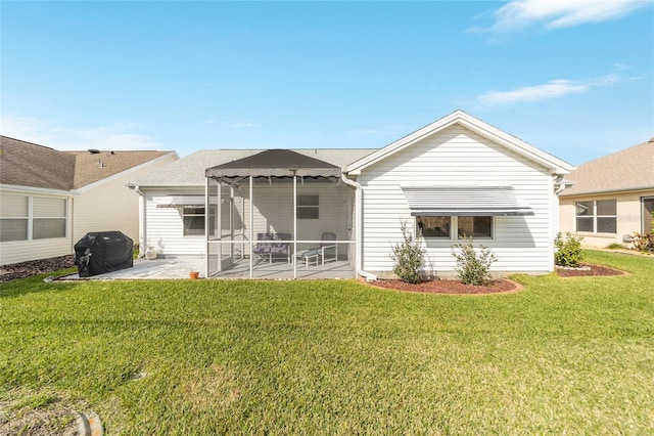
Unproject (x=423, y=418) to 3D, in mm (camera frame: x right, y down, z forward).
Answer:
(940, 1945, 2775)

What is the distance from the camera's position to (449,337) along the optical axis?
4.58 metres

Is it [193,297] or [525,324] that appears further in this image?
[193,297]

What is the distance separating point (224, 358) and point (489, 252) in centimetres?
781

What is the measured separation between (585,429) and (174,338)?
204 inches

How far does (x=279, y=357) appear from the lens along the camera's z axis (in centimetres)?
389

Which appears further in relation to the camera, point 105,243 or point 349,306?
point 105,243

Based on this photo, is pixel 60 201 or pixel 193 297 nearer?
pixel 193 297

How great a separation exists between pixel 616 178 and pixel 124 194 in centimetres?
2714

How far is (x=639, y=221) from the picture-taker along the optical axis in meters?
13.8

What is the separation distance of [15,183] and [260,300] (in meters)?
11.5

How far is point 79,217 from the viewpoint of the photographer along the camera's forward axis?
13.5 metres

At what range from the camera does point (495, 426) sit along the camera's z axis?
2.70 meters

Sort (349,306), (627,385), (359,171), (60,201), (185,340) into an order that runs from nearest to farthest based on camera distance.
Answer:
(627,385), (185,340), (349,306), (359,171), (60,201)

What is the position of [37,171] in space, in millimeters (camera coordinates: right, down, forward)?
(-13180, -2115, 12969)

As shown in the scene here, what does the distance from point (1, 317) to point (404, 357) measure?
7.33 metres

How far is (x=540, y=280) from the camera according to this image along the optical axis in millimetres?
7934

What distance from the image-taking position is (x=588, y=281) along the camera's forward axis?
7887mm

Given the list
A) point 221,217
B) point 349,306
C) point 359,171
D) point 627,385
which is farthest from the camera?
point 221,217

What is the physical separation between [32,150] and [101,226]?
558cm

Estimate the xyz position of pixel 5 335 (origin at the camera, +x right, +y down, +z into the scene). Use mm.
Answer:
(-5210, 1897, 4621)

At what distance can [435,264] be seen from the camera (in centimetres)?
851

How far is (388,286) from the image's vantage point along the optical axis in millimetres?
7734
